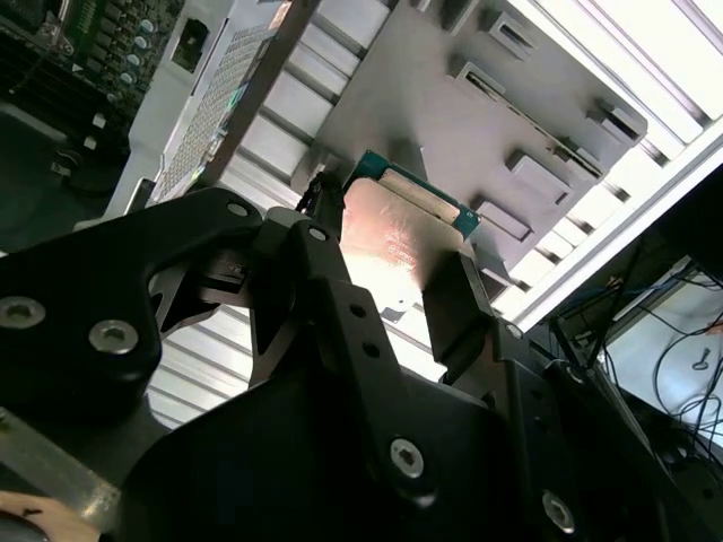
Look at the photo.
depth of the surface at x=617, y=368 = 1433 millimeters
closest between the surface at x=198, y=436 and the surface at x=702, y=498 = the surface at x=198, y=436
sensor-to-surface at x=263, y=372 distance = 102 millimeters
